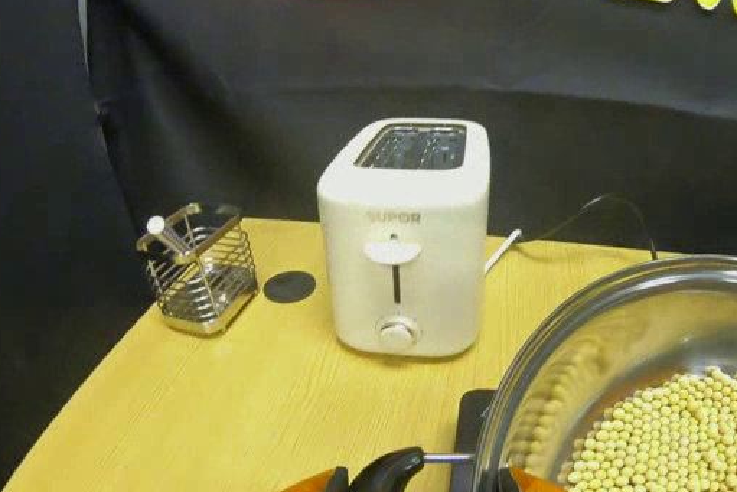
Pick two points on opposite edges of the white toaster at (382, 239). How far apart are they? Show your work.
Actual size ≈ 11.3 cm
Opposite edges: (323, 239), (488, 239)
Size in the image = 488 - 323 = 165 px
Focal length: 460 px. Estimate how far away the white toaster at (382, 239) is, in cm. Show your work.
Distance = focal length * actual size / size in the image = 460 * 11.3 / 165 = 31.5 cm
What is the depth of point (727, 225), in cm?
61.0
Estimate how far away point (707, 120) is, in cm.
52.3
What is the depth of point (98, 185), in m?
0.51
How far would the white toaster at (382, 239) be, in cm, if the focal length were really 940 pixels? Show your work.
Distance = focal length * actual size / size in the image = 940 * 11.3 / 165 = 64.4 cm
